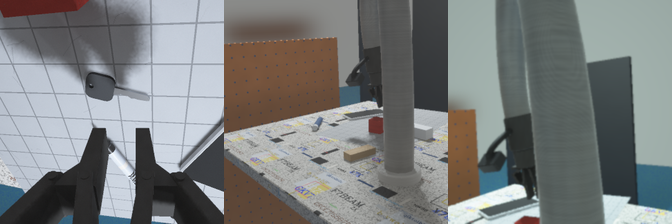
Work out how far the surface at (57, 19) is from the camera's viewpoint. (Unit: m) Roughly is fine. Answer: 0.15
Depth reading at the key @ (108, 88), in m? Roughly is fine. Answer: 0.18
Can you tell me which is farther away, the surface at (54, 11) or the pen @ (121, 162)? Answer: pen @ (121, 162)
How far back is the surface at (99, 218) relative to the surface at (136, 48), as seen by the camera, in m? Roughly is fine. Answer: 2.13
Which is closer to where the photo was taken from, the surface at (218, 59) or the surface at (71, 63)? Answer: surface at (218, 59)
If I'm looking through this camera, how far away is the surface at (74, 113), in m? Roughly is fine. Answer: 0.21
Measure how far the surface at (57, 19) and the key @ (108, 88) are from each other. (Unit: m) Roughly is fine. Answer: 0.06
